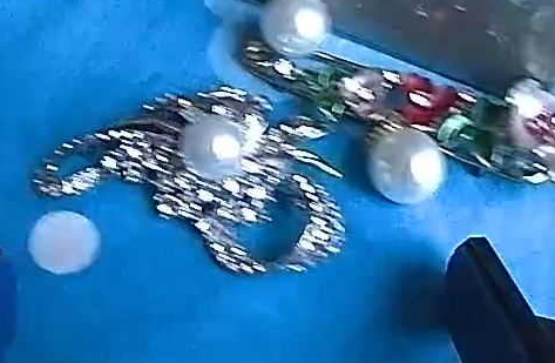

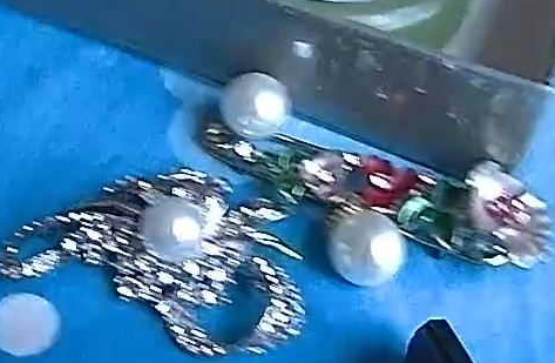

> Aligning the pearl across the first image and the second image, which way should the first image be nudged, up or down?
down
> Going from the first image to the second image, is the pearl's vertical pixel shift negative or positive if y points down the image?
positive
